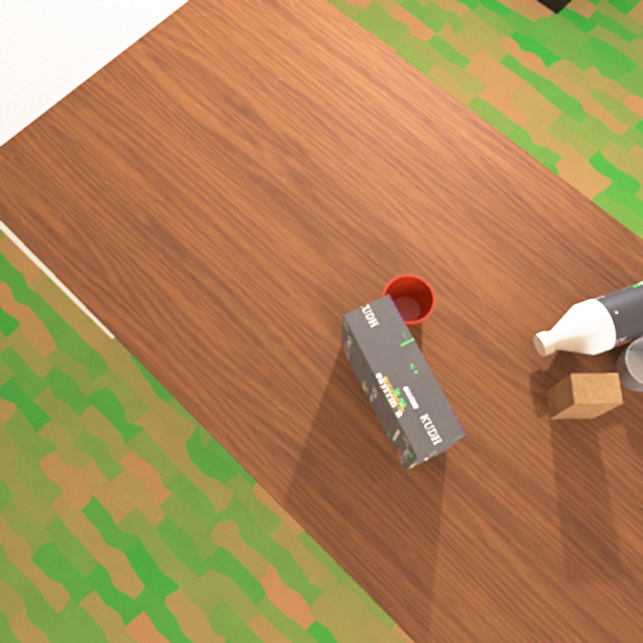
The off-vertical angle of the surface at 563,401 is 0 degrees.
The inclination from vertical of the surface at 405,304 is 90 degrees.
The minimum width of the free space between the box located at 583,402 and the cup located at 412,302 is 18 cm.
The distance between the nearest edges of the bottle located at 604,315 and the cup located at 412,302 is 14 cm.
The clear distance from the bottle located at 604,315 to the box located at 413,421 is 17 cm.
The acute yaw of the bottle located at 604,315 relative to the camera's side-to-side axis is 19 degrees.
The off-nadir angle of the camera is 19 degrees.
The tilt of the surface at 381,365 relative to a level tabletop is 0 degrees.
